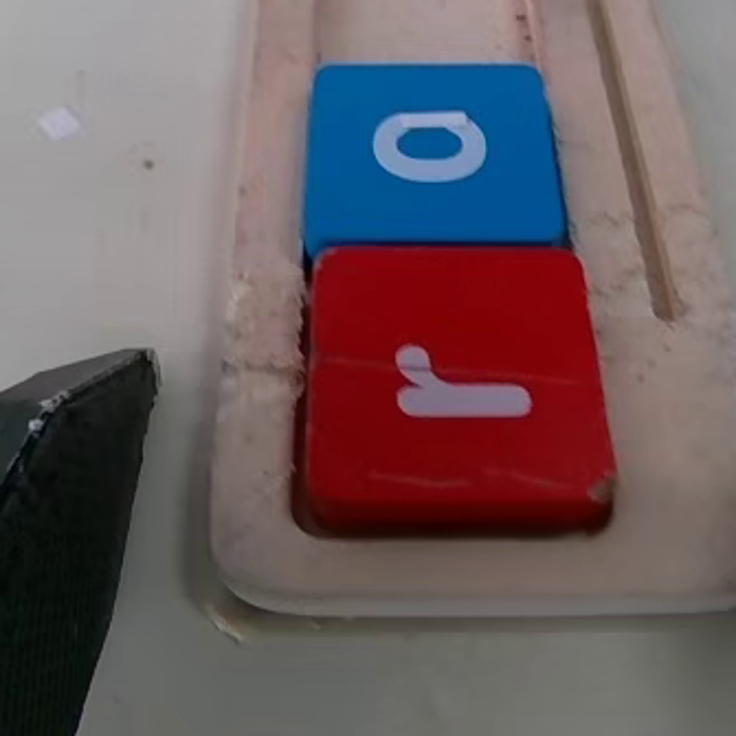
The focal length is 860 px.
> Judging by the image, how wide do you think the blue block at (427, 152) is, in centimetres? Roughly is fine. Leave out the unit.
3
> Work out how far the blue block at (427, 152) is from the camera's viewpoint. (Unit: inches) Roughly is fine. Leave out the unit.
4
